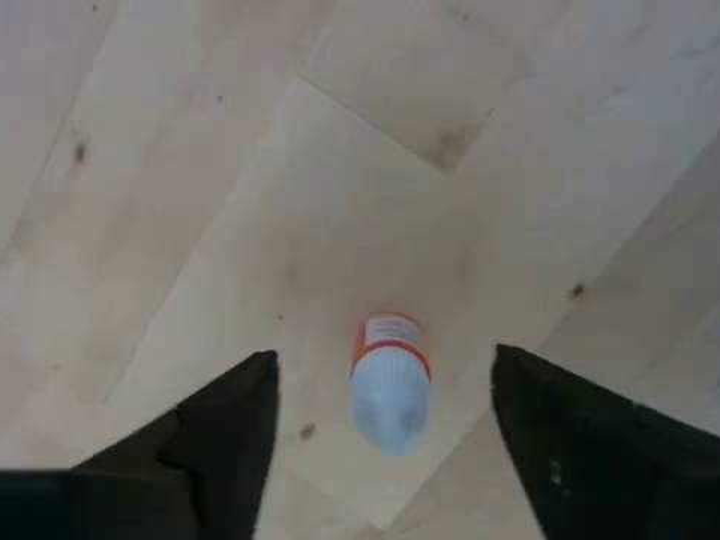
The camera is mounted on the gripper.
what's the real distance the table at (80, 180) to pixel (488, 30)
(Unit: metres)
0.110 metres

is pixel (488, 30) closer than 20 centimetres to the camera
Yes

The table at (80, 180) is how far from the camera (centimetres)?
12.7 centimetres

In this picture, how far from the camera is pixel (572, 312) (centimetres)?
12.7 centimetres

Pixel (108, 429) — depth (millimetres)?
144 millimetres

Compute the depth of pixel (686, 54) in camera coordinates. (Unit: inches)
4.4 inches

